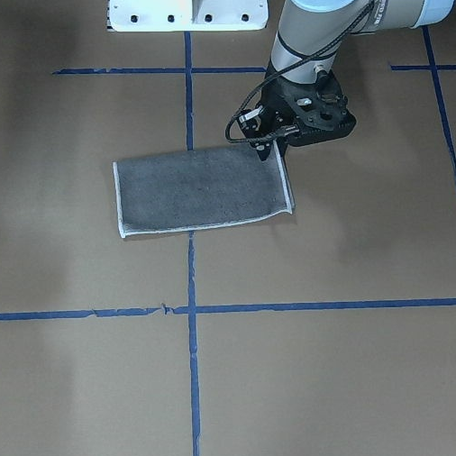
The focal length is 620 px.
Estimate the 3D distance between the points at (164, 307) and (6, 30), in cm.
54.3
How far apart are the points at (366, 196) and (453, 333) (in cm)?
22.9
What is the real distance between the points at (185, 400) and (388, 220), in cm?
38.5
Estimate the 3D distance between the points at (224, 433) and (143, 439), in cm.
10.0
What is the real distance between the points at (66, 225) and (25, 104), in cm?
22.1
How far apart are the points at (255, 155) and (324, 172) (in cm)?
10.7
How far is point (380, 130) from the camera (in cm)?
96.8
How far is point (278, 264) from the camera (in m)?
0.864
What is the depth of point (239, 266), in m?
0.860
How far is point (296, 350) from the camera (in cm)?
81.7
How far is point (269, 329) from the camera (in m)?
0.830
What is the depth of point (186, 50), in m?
1.010
